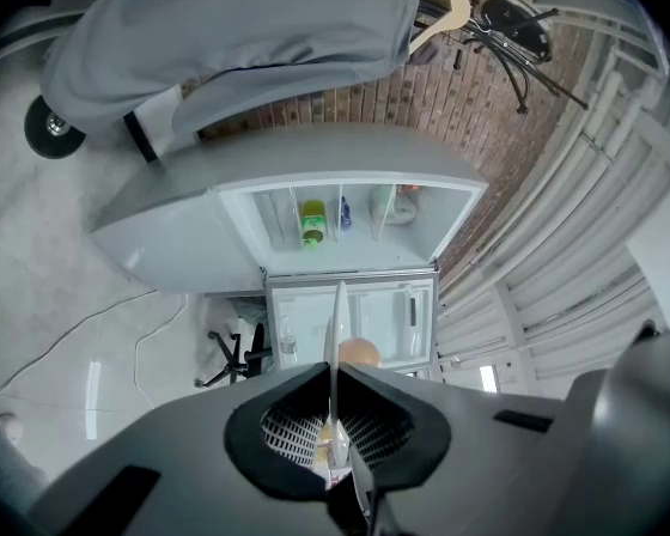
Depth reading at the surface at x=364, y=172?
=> Its depth is about 435 mm.
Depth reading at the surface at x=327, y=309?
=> Its depth is about 761 mm.
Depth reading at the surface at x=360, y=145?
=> Its depth is about 534 mm.
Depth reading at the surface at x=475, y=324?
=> Its depth is about 1939 mm.
